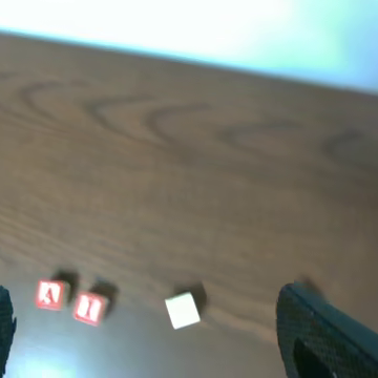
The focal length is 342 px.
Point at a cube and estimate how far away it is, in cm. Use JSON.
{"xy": [51, 296], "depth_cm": 40.2}
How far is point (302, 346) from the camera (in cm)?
7.7
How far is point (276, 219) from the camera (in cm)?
42.4
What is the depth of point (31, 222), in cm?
46.4
